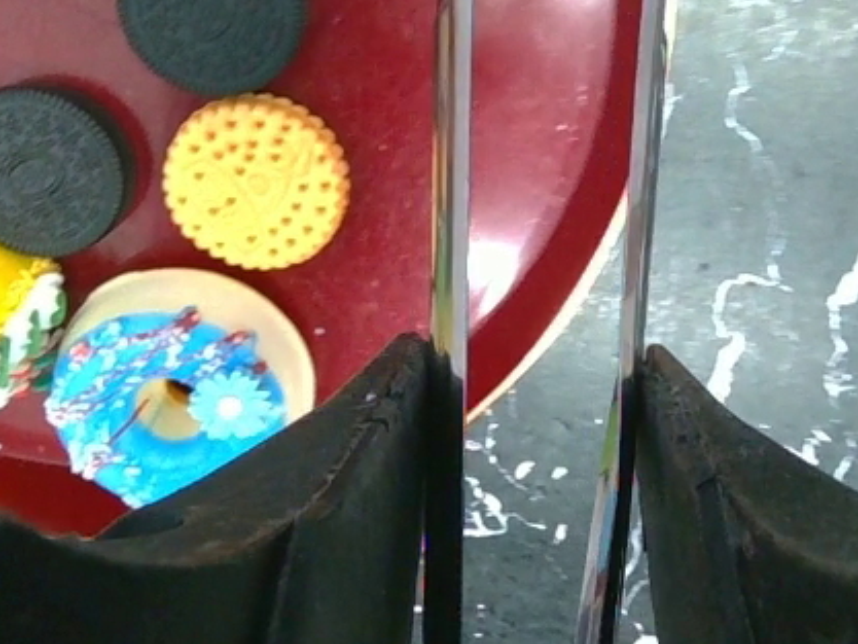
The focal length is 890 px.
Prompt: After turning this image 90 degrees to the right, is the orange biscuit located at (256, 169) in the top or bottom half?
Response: top

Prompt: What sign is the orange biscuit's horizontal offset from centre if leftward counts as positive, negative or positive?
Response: positive

